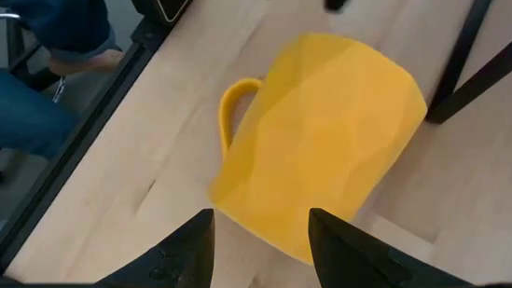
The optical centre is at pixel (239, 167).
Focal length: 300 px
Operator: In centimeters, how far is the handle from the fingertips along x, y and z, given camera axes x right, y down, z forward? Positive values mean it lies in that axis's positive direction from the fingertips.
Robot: (-0.6, -7.7, 10.9)
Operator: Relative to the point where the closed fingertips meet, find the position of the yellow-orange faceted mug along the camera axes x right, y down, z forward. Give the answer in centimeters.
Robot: (3.1, -4.2, 2.3)
